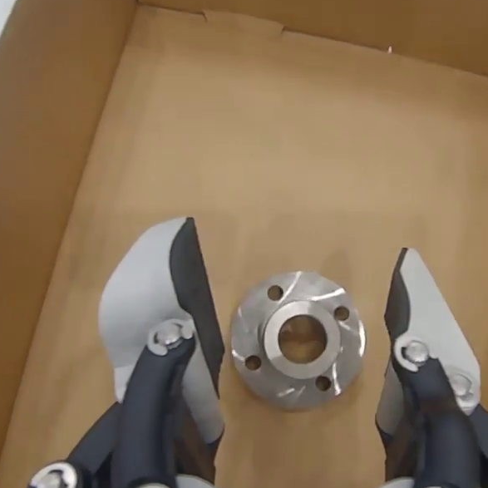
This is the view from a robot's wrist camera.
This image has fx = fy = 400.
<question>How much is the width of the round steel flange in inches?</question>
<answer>About 2.2in.</answer>
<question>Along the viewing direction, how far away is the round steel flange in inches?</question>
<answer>About 6.8in.</answer>
